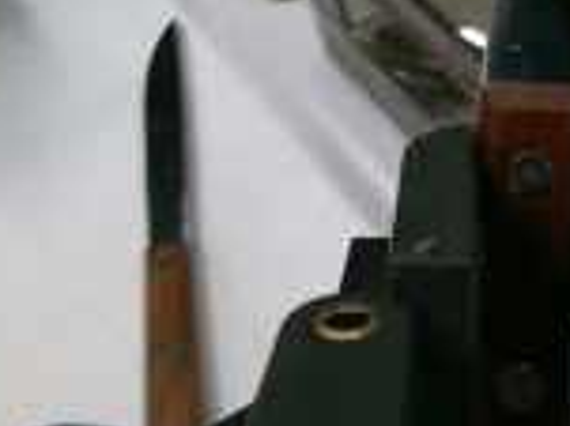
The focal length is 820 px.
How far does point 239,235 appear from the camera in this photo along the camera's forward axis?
26.6cm

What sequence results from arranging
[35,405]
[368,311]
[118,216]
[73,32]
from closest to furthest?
[368,311]
[35,405]
[118,216]
[73,32]

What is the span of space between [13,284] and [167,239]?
0.051m

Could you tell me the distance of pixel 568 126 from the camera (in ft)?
0.276

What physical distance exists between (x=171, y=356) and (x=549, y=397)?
16.2cm

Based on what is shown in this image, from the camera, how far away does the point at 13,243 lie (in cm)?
29.0

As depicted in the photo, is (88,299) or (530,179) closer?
(530,179)

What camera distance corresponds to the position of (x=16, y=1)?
0.368 meters

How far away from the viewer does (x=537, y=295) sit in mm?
86

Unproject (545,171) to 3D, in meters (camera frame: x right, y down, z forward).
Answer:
(0.028, -0.004, 0.085)

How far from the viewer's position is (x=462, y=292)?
0.069 m

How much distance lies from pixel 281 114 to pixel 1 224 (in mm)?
99

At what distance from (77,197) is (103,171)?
1.2cm

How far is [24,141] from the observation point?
317 millimetres

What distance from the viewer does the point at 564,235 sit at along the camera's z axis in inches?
3.34

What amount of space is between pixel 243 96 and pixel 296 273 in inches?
3.11

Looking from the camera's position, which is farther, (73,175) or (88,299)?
(73,175)

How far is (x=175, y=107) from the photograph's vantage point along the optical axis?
303 mm

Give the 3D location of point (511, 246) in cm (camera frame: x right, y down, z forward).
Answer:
(2.4, 0.4, 8.6)

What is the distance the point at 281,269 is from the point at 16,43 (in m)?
0.167

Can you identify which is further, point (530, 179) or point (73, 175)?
point (73, 175)

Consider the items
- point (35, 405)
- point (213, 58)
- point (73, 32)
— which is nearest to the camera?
point (35, 405)

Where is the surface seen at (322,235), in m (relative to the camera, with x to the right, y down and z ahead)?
(0.012, 0.007, 0.257)
